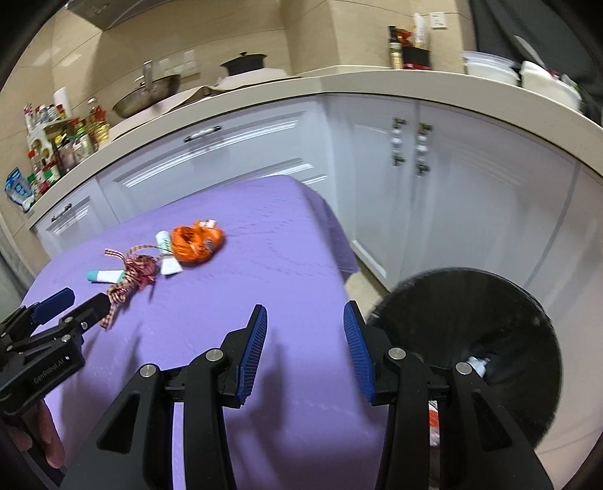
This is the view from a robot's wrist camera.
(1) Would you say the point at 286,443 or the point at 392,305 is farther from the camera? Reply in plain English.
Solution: I think the point at 392,305.
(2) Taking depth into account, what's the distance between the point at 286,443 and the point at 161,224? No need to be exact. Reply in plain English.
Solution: ~346 millimetres
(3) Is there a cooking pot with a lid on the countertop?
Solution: Yes, a dark lidded pot sits on the countertop.
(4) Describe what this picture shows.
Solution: A kitchen seen through a fisheye lens, with black and blue gripper fingers in front of a purple-covered table holding a few small items, a black bin beside it, and white cabinets under a curved-looking counter behind.
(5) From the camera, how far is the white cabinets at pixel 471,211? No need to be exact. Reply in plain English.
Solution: Somewhere near 365 millimetres.
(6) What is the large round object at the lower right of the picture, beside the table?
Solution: A black trash bin.
